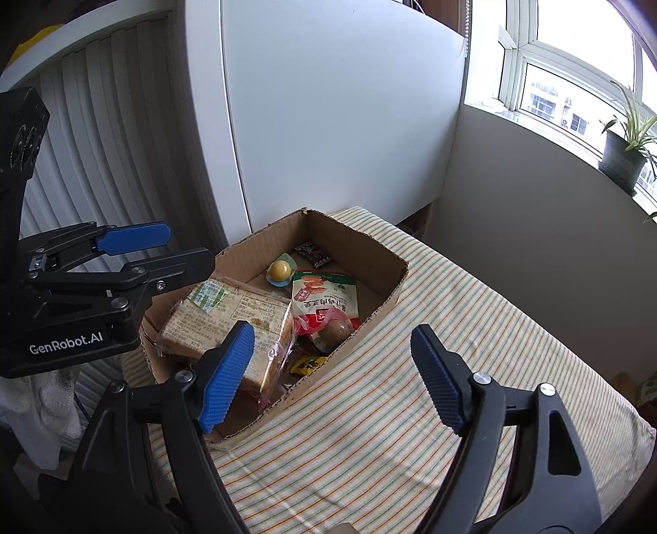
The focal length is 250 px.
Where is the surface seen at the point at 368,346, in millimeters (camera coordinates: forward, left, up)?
(254, -40, -92)

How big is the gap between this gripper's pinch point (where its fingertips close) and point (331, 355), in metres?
0.065

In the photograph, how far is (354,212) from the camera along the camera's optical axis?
16.97 inches

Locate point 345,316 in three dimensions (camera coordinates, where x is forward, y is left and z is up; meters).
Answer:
(0.247, -0.015, -0.057)

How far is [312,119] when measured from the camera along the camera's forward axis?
0.302 meters

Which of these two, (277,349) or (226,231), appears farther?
(226,231)

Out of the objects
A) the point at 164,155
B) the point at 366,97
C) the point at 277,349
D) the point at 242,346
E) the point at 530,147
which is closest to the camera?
the point at 242,346

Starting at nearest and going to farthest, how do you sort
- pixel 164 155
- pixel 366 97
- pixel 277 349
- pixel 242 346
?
pixel 242 346 < pixel 277 349 < pixel 164 155 < pixel 366 97

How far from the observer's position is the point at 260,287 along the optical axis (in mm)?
307

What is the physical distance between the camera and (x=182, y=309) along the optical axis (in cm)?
19.7

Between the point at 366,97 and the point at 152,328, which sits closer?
the point at 152,328

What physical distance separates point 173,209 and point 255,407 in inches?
12.80

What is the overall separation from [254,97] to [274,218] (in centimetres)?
17.5

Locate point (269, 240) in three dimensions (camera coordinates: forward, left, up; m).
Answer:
(0.311, 0.076, 0.024)

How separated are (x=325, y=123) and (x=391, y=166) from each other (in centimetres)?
21.3

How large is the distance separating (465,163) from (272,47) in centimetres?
61.4

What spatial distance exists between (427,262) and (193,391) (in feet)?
1.094

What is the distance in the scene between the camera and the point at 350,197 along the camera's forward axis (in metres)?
0.451

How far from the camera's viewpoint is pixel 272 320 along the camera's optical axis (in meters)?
0.197

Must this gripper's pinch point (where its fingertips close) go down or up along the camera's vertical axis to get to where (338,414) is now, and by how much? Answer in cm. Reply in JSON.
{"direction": "down", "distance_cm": 10.4}

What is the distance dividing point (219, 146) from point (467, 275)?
0.360 m

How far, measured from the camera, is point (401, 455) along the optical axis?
16.8cm

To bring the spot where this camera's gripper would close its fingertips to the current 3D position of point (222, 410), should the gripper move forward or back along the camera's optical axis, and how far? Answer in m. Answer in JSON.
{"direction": "back", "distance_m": 0.057}

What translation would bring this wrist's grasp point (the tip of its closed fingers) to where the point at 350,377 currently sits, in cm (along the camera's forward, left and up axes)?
(10.0, -1.8, -7.9)

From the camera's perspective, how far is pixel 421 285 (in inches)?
12.39

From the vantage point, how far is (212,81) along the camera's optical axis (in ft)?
0.601
